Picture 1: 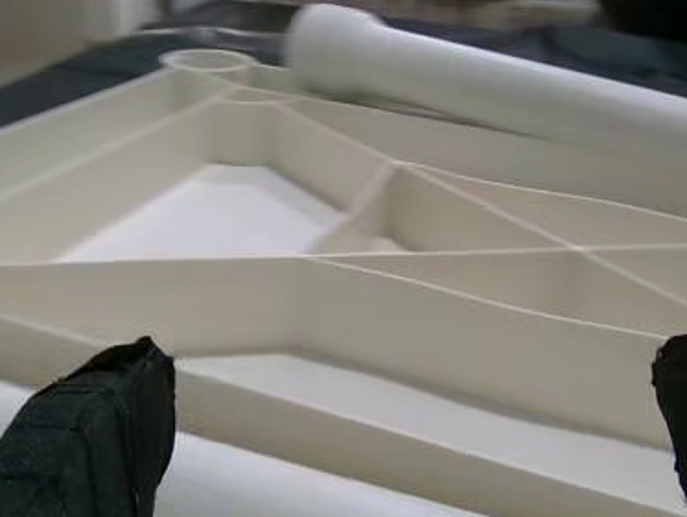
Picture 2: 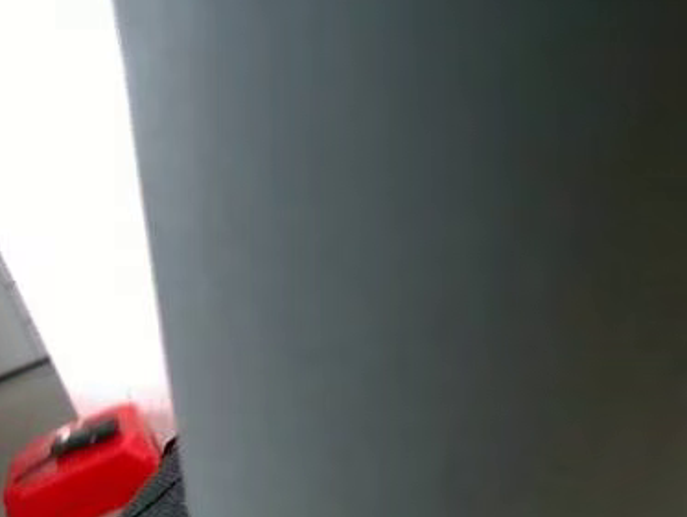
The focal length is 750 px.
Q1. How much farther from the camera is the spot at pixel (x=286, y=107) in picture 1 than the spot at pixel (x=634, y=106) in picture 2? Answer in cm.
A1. 35.0 centimetres

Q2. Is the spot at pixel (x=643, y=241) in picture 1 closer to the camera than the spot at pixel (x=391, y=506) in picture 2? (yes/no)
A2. no

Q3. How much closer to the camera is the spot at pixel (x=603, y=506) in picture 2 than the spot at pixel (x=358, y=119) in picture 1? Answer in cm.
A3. 33.3 centimetres

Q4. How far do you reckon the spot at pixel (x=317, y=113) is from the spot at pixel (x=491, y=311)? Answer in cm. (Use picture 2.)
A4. approximately 1.5 centimetres

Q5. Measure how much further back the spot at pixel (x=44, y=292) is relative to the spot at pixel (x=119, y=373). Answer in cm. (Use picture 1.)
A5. approximately 12.1 centimetres

